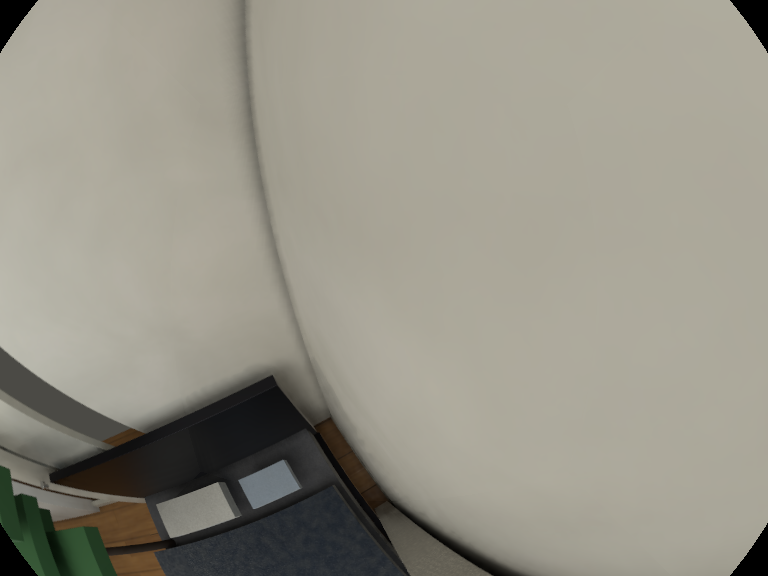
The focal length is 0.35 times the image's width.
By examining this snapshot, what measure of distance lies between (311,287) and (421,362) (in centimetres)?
24.1

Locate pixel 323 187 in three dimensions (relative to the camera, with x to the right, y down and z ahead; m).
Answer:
(-0.045, -0.075, 0.190)

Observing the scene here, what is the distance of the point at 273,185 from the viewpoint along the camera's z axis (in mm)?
341

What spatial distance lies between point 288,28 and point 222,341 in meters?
0.684

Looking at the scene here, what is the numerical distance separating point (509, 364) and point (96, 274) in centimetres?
59.1

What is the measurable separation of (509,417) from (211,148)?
1.536ft

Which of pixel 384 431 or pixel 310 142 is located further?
pixel 384 431

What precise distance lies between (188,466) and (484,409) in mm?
1333

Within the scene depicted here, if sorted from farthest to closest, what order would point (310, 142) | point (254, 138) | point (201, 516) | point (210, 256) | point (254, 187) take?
point (201, 516)
point (210, 256)
point (254, 187)
point (254, 138)
point (310, 142)

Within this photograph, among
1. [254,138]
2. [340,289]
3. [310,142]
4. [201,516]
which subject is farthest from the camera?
[201,516]

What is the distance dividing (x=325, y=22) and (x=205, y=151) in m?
0.324

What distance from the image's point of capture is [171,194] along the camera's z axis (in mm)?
317

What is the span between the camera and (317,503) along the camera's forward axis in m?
0.909

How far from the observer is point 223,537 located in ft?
2.305

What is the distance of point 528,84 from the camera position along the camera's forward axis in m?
0.049

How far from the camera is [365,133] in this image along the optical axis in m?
0.118

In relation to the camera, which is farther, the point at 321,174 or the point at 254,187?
the point at 254,187

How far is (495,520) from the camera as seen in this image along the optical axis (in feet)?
0.562

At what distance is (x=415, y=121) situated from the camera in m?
0.089

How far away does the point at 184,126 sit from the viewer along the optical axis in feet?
0.861

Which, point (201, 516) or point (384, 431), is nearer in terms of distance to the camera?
point (384, 431)

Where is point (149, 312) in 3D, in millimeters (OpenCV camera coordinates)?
(-486, 51, 413)

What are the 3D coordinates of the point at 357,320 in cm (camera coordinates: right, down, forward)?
(-2.4, 3.0, 24.8)
